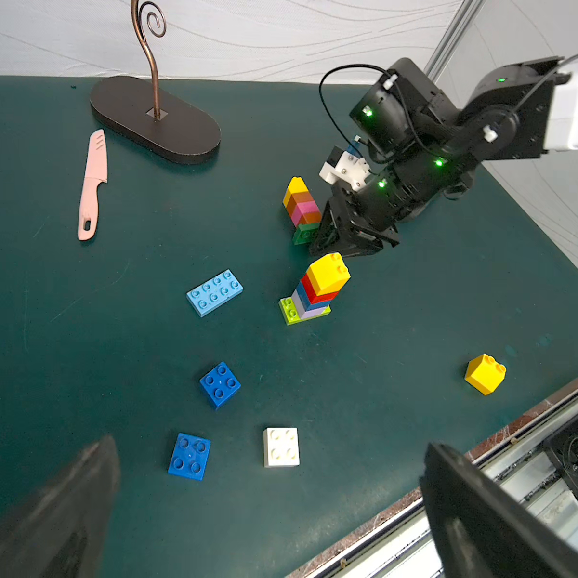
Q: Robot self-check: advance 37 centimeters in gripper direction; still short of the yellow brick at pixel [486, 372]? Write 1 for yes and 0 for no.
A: 0
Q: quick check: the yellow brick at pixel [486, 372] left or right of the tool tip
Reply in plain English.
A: Right, that's it.
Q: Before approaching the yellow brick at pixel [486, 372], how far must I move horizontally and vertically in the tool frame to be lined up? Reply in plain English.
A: Go 27.6 centimeters right and 19.6 centimeters down.
